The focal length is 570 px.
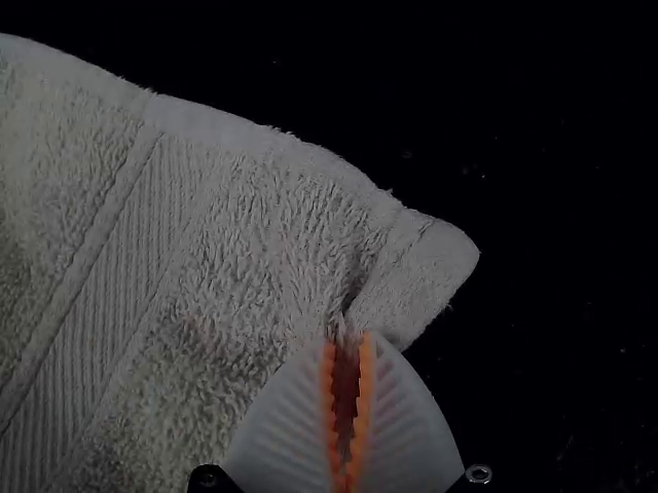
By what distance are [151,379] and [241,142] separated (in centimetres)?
5.9

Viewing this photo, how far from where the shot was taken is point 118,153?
0.441ft

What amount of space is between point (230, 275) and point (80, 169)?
0.169 feet

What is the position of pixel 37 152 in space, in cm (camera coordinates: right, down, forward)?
(-8.2, -2.9, 13.3)

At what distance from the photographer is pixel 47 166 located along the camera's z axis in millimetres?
133

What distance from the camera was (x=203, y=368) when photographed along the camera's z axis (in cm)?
12.1

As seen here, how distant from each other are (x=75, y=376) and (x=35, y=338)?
1.5 cm

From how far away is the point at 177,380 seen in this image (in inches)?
4.76

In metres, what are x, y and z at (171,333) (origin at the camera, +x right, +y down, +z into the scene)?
(-0.037, 0.017, 0.123)

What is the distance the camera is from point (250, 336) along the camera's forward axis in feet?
0.401

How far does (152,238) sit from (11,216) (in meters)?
0.044

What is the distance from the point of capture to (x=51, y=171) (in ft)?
0.434

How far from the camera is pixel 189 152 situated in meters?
0.134

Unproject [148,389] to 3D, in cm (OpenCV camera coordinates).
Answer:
(-4.3, 3.0, 12.0)

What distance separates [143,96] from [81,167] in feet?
0.082

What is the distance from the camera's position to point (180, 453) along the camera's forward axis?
117mm

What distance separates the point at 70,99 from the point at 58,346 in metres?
0.068

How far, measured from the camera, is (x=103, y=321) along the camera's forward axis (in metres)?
0.125
